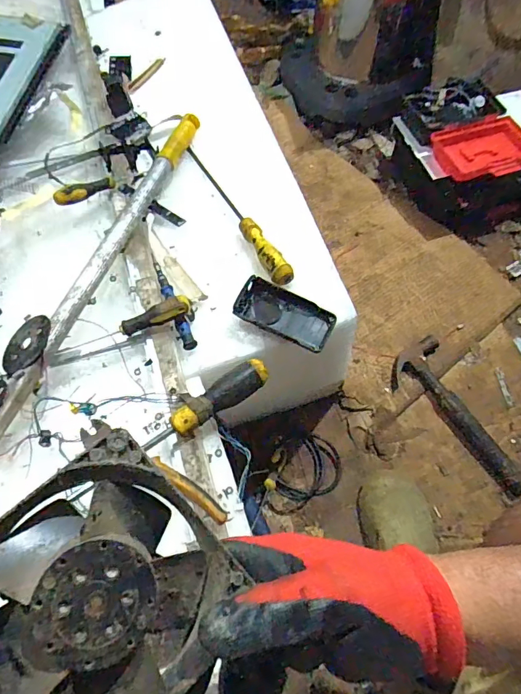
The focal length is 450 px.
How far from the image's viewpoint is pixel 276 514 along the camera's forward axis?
0.73 m

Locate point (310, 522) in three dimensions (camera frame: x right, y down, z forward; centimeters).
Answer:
(8.0, 28.5, 72.2)

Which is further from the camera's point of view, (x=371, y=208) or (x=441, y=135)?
(x=371, y=208)

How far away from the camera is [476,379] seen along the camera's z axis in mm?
847

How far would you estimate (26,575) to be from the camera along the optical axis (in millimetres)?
212

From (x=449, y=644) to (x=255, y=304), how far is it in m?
0.40

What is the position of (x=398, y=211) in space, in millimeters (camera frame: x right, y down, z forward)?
(326, -322, 1055)

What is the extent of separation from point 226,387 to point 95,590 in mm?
277

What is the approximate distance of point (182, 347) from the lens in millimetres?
542

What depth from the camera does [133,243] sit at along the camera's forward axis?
0.59m

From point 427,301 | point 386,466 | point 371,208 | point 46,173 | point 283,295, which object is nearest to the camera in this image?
point 283,295

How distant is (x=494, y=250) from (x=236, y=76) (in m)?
0.69

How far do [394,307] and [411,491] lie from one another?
0.37 m

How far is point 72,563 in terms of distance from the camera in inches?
8.28

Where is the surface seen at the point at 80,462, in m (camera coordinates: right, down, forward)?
(-0.089, 0.058, 0.221)

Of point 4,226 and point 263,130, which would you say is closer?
point 4,226

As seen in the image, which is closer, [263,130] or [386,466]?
[263,130]

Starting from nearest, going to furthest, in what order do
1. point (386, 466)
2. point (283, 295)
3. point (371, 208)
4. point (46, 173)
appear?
point (283, 295), point (46, 173), point (386, 466), point (371, 208)

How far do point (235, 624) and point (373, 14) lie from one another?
50.89 inches

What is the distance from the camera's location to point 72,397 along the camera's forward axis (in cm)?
48.4

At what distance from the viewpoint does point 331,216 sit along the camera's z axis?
1040 millimetres

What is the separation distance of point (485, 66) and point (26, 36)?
3.124 ft

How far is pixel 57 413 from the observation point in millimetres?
472
